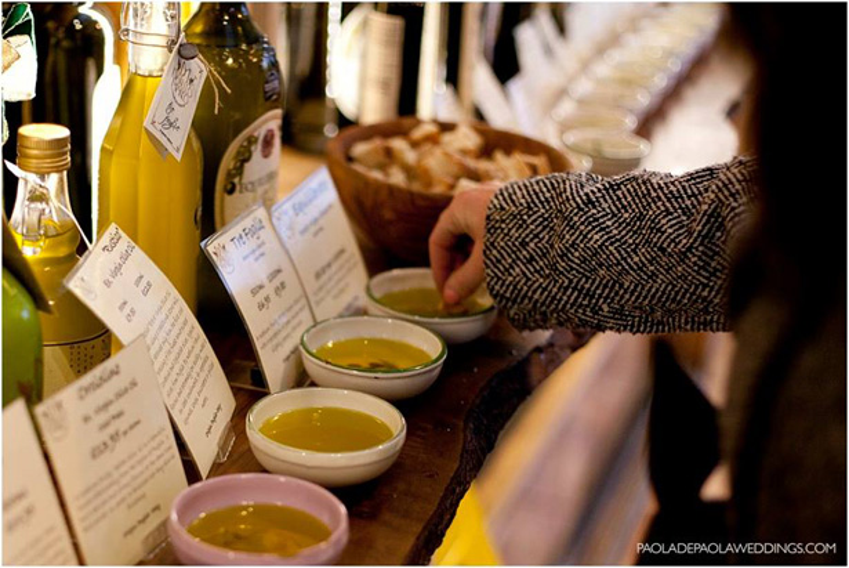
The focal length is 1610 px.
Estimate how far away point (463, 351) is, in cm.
130.8
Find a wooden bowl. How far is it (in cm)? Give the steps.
Position in the image: (402, 203)
Edges: (344, 203), (562, 154)
Size in the image = √((562 − 344)² + (203 − 154)²) = 223 px
True size ≈ 19.8 cm
Depth = focal length × true size / size in the image = 1610 × 19.8 / 223 = 143.0 cm
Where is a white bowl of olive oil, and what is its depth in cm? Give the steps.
Position in the image: (326, 434)
Edges: (246, 430), (405, 438)
Size in the image = √((405 − 246)² + (438 − 430)²) = 159 px
True size ≈ 10.5 cm
Depth = focal length × true size / size in the image = 1610 × 10.5 / 159 = 106.3 cm
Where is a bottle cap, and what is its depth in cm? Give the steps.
Position in the image: (43, 148)
Edges: (18, 145), (69, 151)
Size in the image = √((69 − 18)² + (151 − 145)²) = 51 px
True size ≈ 3.2 cm
Depth = focal length × true size / size in the image = 1610 × 3.2 / 51 = 101.0 cm
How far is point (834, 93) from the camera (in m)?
0.760
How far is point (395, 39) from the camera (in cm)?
173.4
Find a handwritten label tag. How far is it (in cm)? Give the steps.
Position in the image: (164, 339)
Edges: (98, 239), (220, 441)
Size in the image = √((220 − 98)² + (441 − 239)²) = 236 px
True size ≈ 15.0 cm
Depth = focal length × true size / size in the image = 1610 × 15.0 / 236 = 102.3 cm
